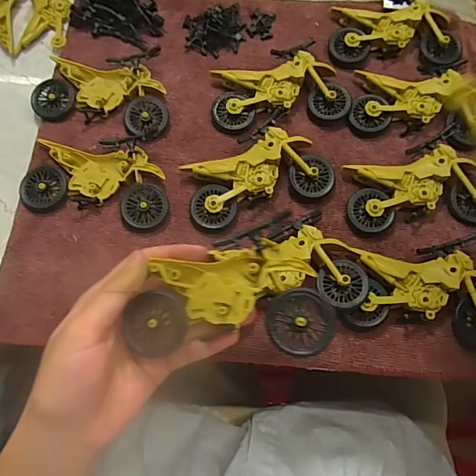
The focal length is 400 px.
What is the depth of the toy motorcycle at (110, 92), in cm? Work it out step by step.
Edge pixels: (51, 57), (166, 129)
Real size ≈ 11.7 cm
Size in pixels = √((166 - 51)² + (129 - 57)²) = 136 px
Depth = focal length · real size / size in pixels = 400 · 11.7 / 136 = 34.4 cm
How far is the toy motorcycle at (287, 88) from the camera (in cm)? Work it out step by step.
Edge pixels: (212, 121), (349, 93)
Real size ≈ 12.1 cm
Size in pixels = √((349 - 212)² + (121 - 93)²) = 140 px
Depth = focal length · real size / size in pixels = 400 · 12.1 / 140 = 34.6 cm
